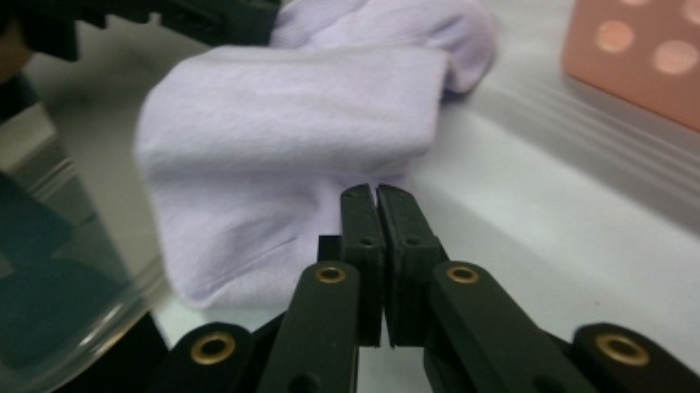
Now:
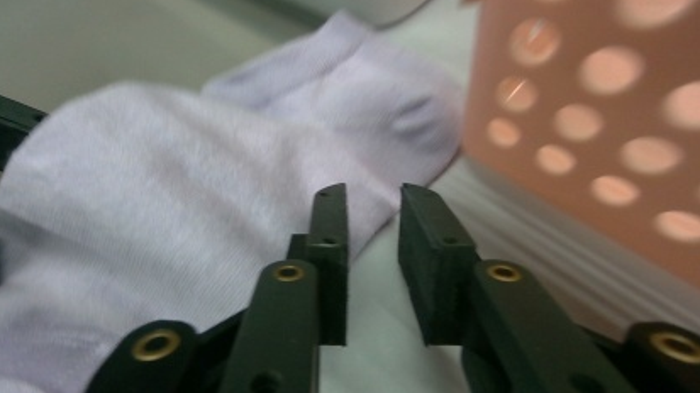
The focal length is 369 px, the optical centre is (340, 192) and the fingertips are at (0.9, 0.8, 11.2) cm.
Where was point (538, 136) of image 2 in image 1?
[655, 33]
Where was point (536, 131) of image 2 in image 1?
[654, 27]
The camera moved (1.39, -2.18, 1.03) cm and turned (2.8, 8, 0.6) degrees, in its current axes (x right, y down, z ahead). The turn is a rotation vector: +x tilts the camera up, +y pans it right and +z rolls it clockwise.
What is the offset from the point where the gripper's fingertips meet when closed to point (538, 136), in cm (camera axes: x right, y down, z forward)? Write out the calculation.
In image 1: (655, 33)
Lens distortion: small
Corrected for the turn = (655, 33) rotated by (-2.8, -8, -0.6) degrees = (569, 66)
Disparity in y = 66 − 136 = -70 px
Pixels from centre = 66 − 192 = -126 px
Depth = (focal length × move down − pixels from centre × move ahead) / disparity = (369 × (-2.18) − (-126) × 1.03) / (-70) = (-804.42 − (-129.78)) / (-70) = -674.64 / (-70) = 9.6 cm
Right of the camera = (x − centre x) × depth / focal length = (538 − 340) × 9.6 / 369 = 5.2 cm
Down from the camera = (y − centre y) × depth / focal length = (136 − 192) × 9.6 / 369 = -1.5 cm
Offset = (right, down, depth) − fingertips = (5.2, -1.5, 9.6) − (0.9, 0.8, 11.2) = (4.3, -2.3, -1.6) cm
Would closing now pinch that exact spot? no
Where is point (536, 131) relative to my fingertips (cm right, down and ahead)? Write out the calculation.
In image 1: (654, 27)
Lens distortion: small
Corrected for the turn = (654, 27) rotated by (-2.8, -8, -0.6) degrees = (568, 60)
Disparity in y = 60 − 131 = -71 px
Pixels from centre = 60 − 192 = -132 px
Depth = (focal length × move down − pixels from centre × move ahead) / disparity = (369 × (-2.18) − (-132) × 1.03) / (-71) = (-804.42 − (-135.96)) / (-71) = -668.46 / (-71) = 9.4 cm
Right of the camera = (x − centre x) × depth / focal length = (536 − 340) × 9.4 / 369 = 5.0 cm
Down from the camera = (y − centre y) × depth / focal length = (131 − 192) × 9.4 / 369 = -1.6 cm
Offset = (right, down, depth) − fingertips = (5.0, -1.6, 9.4) − (0.9, 0.8, 11.2) = (4.1, -2.4, -1.8) cm
Would closing now pinch that exact spot? no
